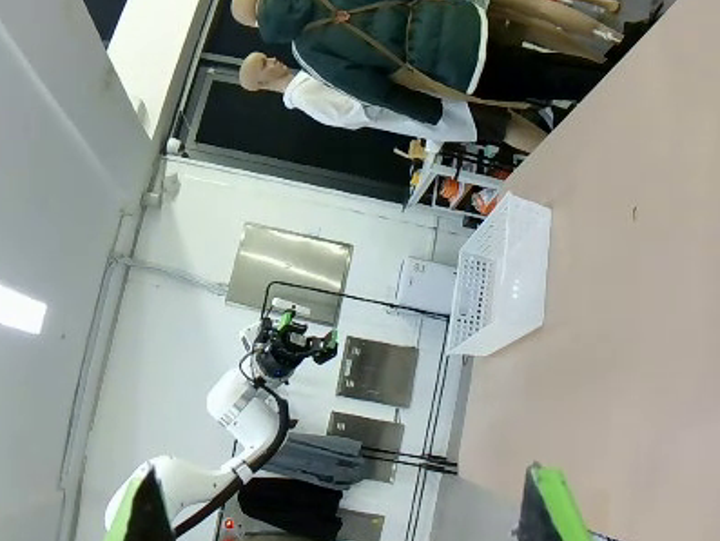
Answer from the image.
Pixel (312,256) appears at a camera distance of 4.20 meters.
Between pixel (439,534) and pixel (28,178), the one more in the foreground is pixel (28,178).
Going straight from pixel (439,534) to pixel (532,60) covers 2.85 meters.
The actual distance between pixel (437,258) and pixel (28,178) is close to 2.65 meters.
